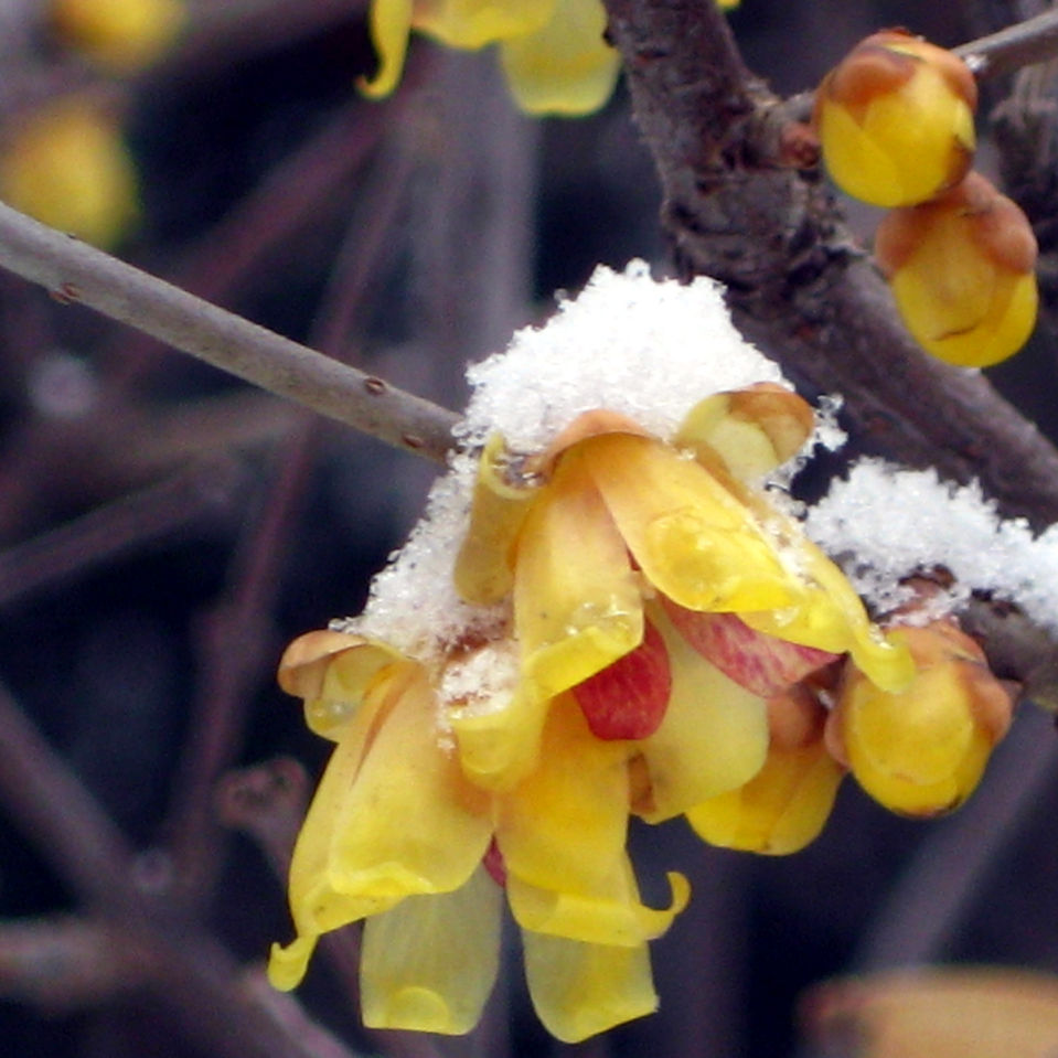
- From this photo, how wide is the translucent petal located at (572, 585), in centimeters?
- 0.6 centimeters
